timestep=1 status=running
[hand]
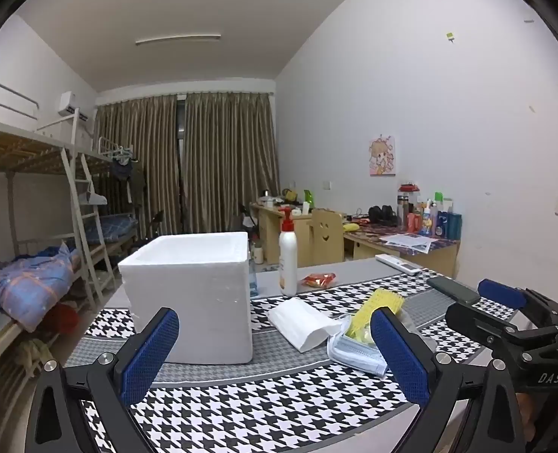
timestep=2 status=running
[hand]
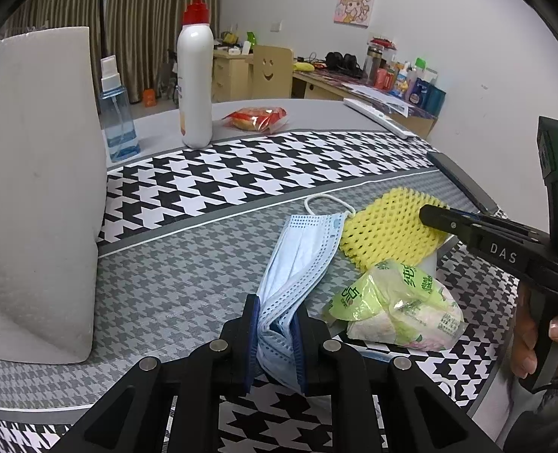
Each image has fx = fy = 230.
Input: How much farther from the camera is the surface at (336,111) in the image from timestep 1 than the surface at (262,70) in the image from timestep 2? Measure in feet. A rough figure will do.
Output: 4 feet
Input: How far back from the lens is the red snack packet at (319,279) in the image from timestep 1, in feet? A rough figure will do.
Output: 2 feet
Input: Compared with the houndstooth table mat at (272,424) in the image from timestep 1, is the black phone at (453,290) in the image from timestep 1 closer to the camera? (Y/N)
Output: N
